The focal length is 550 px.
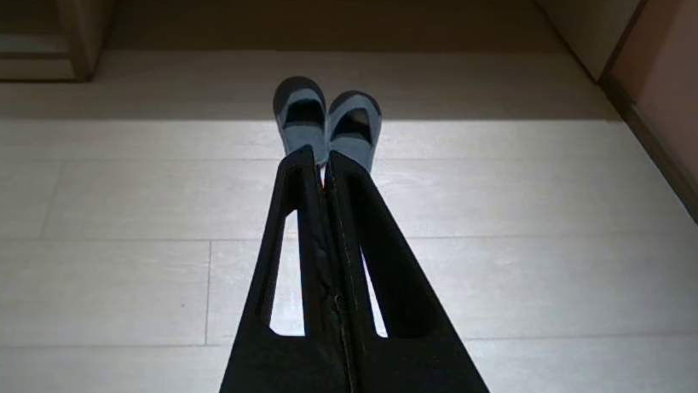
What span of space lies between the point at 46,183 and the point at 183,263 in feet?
1.05

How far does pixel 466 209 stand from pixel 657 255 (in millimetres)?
326

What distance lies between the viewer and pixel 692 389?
2.773ft

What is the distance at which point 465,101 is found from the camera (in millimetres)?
1256

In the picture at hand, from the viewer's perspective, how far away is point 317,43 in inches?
53.09

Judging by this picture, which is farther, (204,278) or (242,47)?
(242,47)

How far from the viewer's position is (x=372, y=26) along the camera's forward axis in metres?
1.43

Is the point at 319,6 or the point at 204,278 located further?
the point at 319,6

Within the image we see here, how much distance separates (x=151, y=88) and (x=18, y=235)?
44.6 cm

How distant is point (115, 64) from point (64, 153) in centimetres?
30.3

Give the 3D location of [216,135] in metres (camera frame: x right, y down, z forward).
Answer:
(-0.268, -0.124, 1.083)

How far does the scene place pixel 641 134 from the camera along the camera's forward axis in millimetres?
1229

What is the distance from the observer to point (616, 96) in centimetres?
129.9

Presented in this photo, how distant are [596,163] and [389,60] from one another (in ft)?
1.66

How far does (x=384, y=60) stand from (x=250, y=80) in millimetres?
333

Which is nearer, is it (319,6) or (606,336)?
(606,336)

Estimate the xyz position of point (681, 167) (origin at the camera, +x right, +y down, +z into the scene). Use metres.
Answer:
(0.627, -0.056, 1.129)

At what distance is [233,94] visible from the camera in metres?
1.18

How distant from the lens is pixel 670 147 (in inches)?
45.72

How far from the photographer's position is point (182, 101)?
1.15m

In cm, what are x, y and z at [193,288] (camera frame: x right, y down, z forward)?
(-24.3, 14.3, 83.7)
